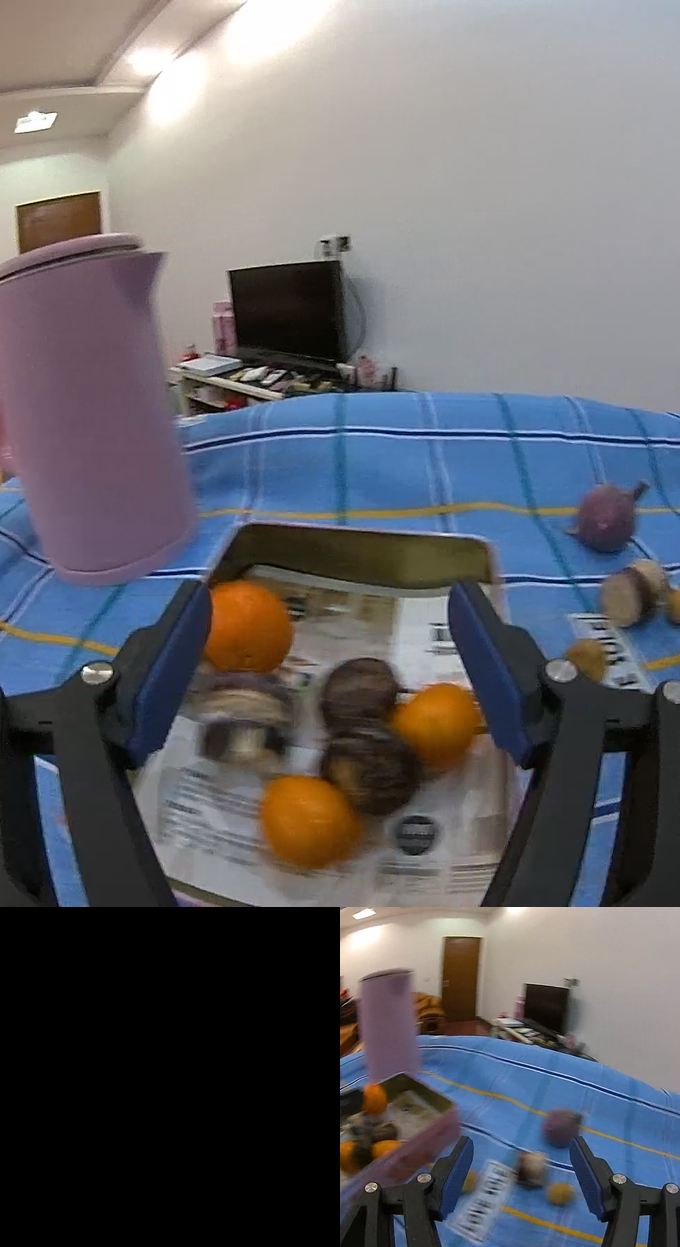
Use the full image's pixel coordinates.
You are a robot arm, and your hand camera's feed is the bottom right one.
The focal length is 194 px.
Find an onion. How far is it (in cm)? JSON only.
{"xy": [560, 1130], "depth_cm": 22.7}
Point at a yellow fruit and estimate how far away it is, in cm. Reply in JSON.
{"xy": [560, 1193], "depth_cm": 16.7}
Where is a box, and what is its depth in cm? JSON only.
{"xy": [430, 1099], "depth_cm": 27.0}
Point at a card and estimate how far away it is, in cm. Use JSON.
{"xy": [484, 1200], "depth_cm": 16.7}
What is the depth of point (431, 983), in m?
3.377
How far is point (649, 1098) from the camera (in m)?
0.281
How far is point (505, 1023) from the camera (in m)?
2.165
